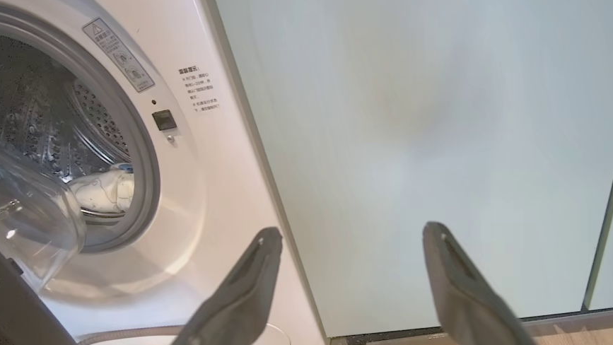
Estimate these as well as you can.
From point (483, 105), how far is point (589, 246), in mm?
approx 267 mm
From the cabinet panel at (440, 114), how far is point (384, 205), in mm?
approx 132 mm
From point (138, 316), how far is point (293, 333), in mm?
approx 257 mm
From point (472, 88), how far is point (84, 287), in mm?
approx 639 mm
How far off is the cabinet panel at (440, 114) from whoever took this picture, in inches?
It's about 14.4 in away.
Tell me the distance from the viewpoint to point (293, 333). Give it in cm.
It's about 57.3 cm away.
